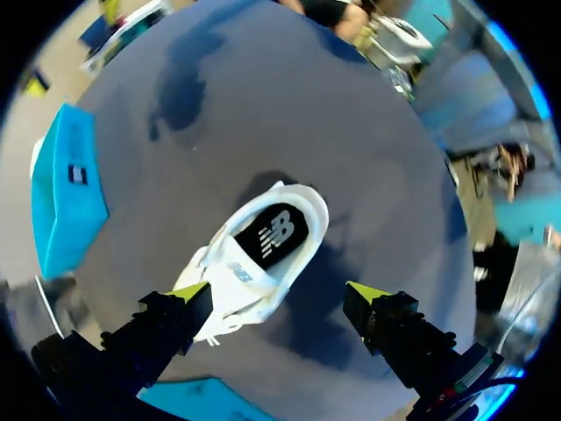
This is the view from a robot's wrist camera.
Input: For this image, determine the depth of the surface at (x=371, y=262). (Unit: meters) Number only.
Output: 0.26
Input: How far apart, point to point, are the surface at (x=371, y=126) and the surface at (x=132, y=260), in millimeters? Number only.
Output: 496
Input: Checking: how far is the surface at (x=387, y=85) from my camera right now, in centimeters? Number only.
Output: 26
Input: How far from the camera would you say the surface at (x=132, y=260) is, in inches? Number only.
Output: 10
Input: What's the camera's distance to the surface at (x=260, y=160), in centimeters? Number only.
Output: 26
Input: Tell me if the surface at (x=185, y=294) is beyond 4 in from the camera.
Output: No
